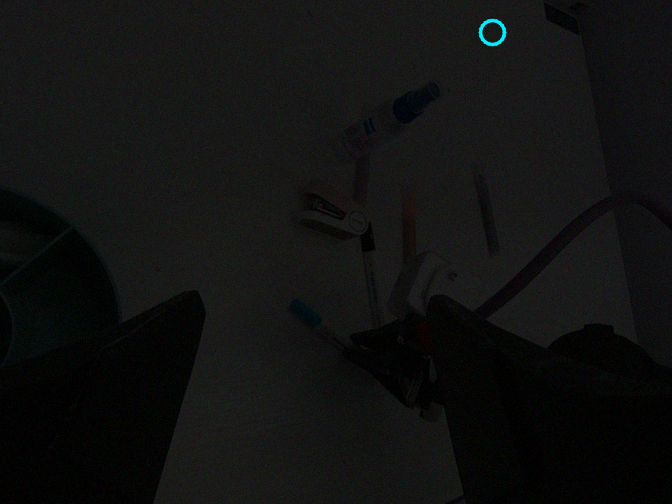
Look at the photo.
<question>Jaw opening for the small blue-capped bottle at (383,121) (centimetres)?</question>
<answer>I'd estimate 3.1 cm.</answer>
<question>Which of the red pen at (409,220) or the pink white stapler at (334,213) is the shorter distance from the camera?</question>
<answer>The pink white stapler, it seems.</answer>
